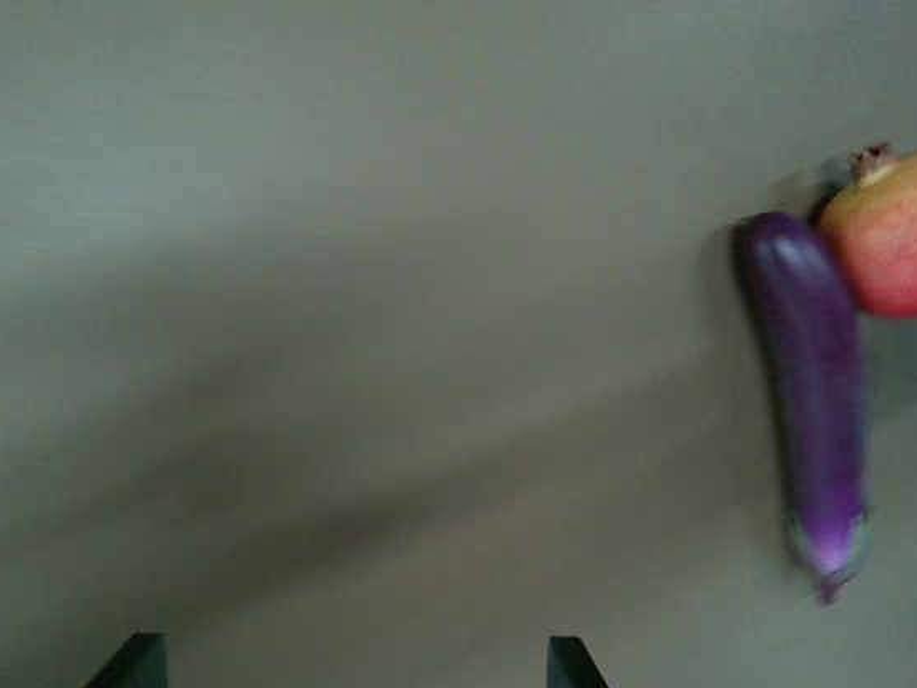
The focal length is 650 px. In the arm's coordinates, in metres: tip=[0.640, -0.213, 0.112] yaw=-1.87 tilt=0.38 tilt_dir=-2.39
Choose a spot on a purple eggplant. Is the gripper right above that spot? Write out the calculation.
Purple eggplant: at (799, 298)
Spot straight below the gripper: (281, 482)
Error right in the image: about 0.250 m
Error up in the image: about 0.067 m
Image right, in the arm's axes = (cos(yaw), sin(yaw)) = (cos(-1.87), sin(-1.87)) = (-0.295, -0.956)
Image up, in the arm's axes = (-sin(yaw), cos(yaw)) = (0.956, -0.295)
Move = error right * image right + error up * image up = 0.250 * (-0.295, -0.956) + 0.067 * (0.956, -0.295) = (-0.010, -0.259) m
New position = tip + move = (0.640, -0.213) + (-0.010, -0.259) = (0.630, -0.472) m
Length of the move = sqrt((-0.010)^2 + (-0.259)^2) = 0.259 m
Lined up (within 0.02 m)? 0.259 >= 0.02, so no
